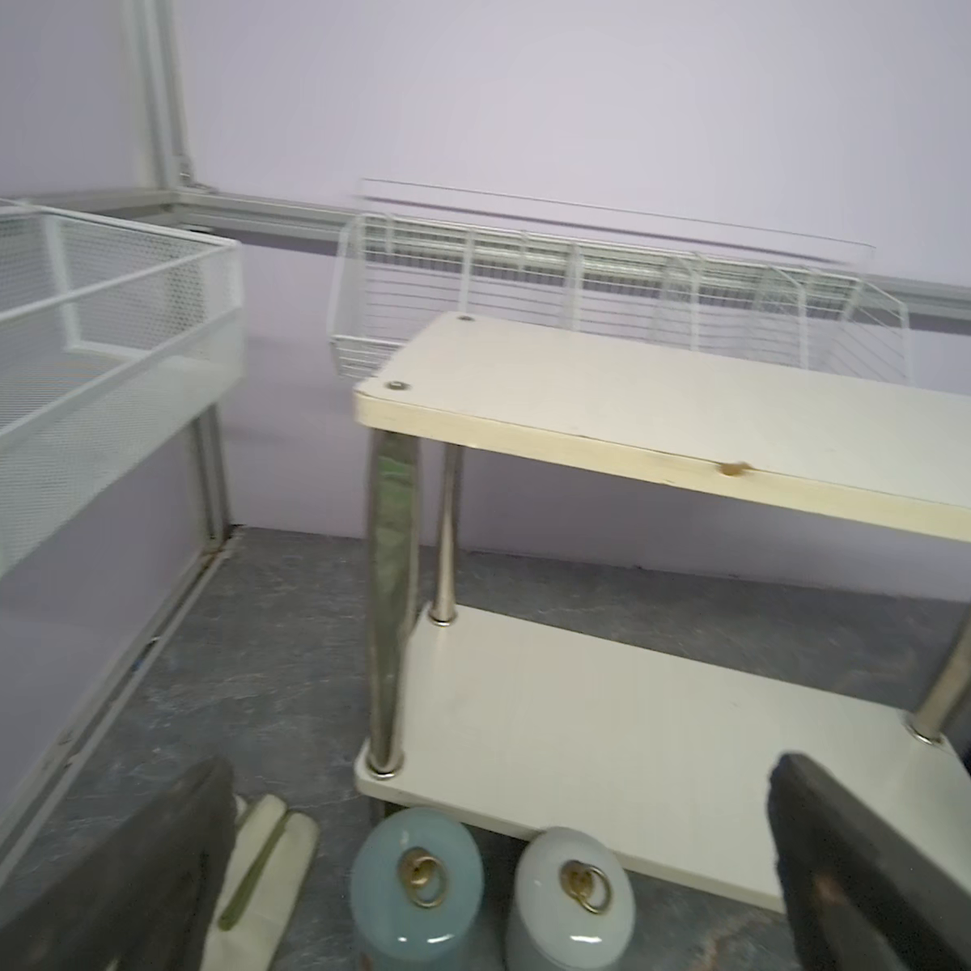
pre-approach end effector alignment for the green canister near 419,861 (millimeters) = 42 left, then 256 down
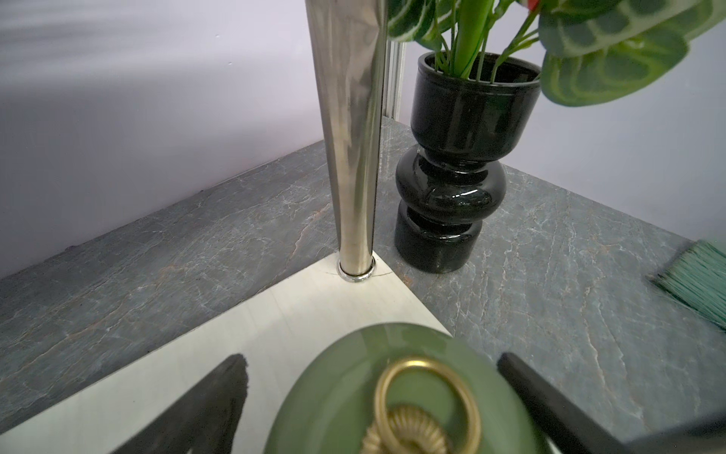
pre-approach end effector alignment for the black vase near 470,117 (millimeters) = 73 right, then 70 up
